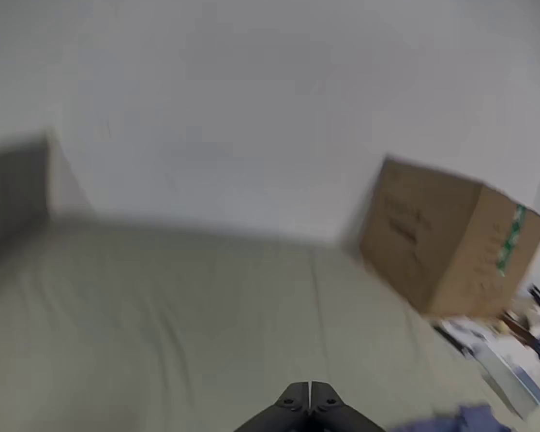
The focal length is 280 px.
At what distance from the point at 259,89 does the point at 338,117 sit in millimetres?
361

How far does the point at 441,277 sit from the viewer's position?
0.74 metres

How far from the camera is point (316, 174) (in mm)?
1227

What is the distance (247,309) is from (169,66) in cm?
99.6

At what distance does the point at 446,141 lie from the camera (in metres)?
1.25

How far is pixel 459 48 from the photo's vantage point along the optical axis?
1082 millimetres

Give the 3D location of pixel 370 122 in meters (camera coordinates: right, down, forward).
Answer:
(0.446, -0.449, 1.179)

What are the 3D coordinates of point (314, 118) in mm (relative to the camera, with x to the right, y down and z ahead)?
(179, -429, 1147)

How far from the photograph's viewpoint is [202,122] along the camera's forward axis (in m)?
1.09

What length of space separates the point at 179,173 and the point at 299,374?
0.96 meters

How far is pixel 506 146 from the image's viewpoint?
51.59 inches

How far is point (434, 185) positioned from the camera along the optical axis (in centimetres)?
83.8

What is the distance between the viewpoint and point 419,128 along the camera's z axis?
3.973 feet

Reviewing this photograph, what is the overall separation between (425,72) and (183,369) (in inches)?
59.52

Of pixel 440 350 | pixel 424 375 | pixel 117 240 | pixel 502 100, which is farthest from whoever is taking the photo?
pixel 502 100

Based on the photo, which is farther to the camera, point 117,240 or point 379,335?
point 117,240

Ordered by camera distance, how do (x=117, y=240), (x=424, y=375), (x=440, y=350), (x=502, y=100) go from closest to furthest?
(x=424, y=375), (x=440, y=350), (x=117, y=240), (x=502, y=100)

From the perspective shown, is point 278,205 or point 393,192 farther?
point 278,205

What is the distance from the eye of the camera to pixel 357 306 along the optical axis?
2.166 feet

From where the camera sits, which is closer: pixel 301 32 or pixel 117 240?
pixel 117 240

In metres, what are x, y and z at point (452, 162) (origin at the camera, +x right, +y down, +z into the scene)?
(0.991, -0.343, 1.295)

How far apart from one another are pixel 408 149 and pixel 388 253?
582 millimetres

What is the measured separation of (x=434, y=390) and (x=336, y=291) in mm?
371
